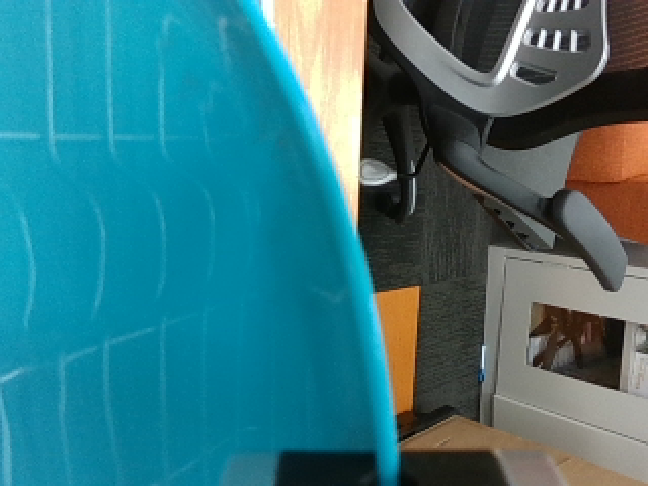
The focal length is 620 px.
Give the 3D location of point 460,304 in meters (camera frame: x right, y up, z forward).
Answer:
(0.364, -0.182, 1.789)

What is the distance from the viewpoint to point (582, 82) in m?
0.71

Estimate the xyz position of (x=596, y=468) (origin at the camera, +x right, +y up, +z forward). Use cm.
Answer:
(56.7, -49.1, 135.0)

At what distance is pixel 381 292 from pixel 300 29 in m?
1.22

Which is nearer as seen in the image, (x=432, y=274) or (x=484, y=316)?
(x=432, y=274)

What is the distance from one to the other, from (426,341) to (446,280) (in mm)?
179

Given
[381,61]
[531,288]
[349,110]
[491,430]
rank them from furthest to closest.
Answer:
[531,288] > [491,430] > [381,61] > [349,110]

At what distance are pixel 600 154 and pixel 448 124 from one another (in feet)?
2.80

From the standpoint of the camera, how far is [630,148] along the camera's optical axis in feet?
5.00

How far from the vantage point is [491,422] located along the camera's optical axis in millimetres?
1894

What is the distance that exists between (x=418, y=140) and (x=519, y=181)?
371 millimetres

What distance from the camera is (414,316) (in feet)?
5.39

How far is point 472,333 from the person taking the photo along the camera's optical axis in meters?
1.85

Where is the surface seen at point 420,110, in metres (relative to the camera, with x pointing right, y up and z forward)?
(0.126, 0.194, 0.914)

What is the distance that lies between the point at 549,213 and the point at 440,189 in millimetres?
828

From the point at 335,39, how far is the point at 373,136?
1031mm

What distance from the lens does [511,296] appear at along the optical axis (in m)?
1.84

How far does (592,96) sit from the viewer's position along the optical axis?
713 millimetres

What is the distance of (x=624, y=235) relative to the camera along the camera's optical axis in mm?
1551

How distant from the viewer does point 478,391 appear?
6.264ft

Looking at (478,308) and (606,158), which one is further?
(478,308)

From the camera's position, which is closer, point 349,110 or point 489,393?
point 349,110

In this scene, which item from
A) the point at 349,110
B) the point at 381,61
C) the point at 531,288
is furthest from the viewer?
the point at 531,288
